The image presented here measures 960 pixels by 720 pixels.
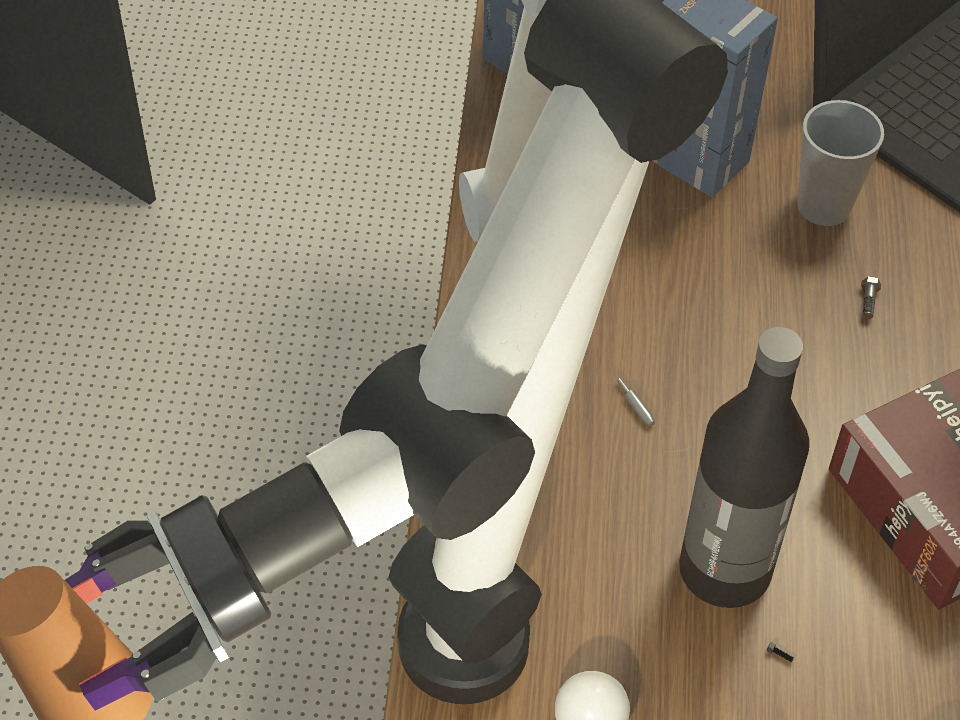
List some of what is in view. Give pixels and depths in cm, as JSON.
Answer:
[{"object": "bottle", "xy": [747, 481], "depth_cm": 130.9}, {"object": "bolt", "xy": [870, 295], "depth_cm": 163.4}]

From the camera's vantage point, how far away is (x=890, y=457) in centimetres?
146.4

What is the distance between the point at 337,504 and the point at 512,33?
0.850 m

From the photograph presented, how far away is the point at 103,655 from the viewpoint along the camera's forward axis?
101.0 cm

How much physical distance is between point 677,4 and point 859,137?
0.708 feet

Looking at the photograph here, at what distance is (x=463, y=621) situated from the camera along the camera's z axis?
1309 millimetres

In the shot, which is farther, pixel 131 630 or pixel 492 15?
pixel 131 630

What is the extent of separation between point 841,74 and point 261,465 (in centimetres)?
105.1

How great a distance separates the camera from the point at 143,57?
2944mm

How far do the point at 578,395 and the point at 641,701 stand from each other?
29.2cm

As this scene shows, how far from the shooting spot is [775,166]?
174.3cm

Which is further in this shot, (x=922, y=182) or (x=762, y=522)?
(x=922, y=182)

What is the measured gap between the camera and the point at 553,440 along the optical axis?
4.007 ft

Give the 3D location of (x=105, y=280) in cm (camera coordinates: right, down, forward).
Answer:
(-55.0, -11.7, 266.9)

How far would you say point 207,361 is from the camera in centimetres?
258.4

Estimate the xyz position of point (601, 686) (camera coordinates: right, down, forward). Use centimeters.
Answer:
(9.0, 24.3, 135.3)

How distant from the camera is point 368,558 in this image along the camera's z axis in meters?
2.397

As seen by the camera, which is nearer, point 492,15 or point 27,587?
point 27,587
